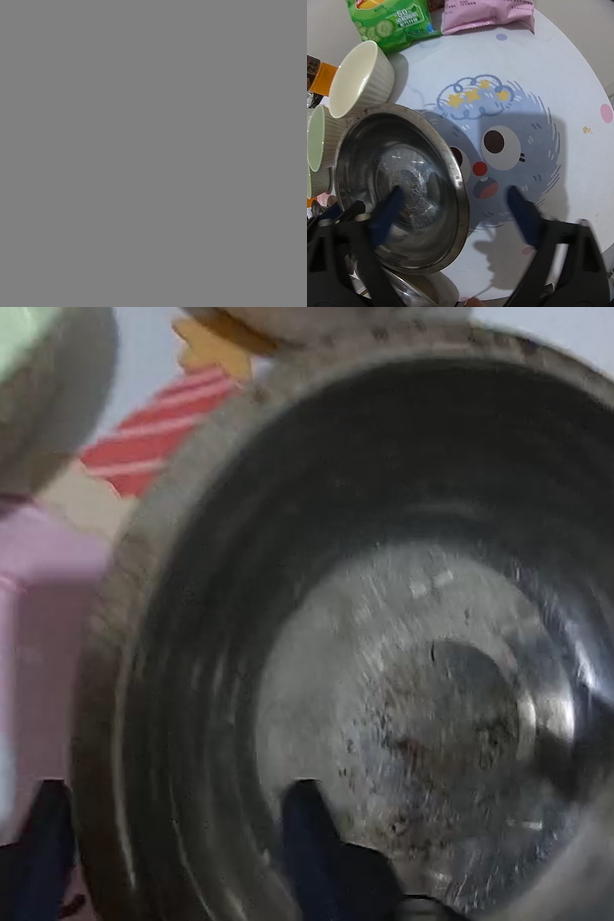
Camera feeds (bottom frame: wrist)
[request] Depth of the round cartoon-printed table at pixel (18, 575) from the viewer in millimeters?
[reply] 147
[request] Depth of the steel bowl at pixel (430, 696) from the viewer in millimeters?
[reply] 161
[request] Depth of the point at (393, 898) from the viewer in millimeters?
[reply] 86
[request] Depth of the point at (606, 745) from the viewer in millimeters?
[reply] 163
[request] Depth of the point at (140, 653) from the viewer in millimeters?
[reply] 100
